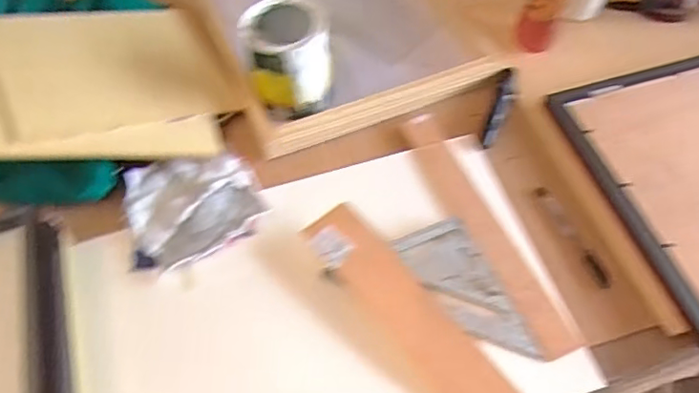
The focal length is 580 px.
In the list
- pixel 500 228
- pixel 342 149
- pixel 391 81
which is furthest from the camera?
pixel 391 81

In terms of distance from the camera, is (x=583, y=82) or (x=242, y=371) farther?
(x=583, y=82)

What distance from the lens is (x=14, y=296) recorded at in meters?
0.604

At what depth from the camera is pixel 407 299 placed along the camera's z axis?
658 mm

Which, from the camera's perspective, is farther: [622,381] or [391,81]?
[391,81]

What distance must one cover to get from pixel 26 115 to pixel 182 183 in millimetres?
202

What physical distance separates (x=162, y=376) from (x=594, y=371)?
0.464 meters

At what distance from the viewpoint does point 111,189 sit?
0.750m

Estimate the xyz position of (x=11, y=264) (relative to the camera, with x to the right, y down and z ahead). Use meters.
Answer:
(-0.364, 0.074, 0.615)

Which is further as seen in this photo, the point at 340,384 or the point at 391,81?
the point at 391,81

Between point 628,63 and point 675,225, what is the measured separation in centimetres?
27.2

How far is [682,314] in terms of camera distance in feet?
2.061

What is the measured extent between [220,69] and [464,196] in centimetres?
40.1

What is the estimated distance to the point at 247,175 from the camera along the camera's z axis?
29.33 inches

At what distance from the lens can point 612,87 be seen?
794 mm

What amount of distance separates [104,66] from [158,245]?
0.281 meters

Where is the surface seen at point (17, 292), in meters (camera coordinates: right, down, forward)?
(-0.352, 0.102, 0.605)

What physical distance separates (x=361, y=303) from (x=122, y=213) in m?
0.327

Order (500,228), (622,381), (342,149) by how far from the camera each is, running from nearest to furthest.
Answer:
(622,381) < (500,228) < (342,149)

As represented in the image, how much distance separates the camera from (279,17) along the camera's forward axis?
29.39 inches

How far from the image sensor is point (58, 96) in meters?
0.737

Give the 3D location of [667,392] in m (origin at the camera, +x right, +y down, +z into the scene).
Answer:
(0.700, 0.432, 1.303)

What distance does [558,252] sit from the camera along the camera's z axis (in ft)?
2.259
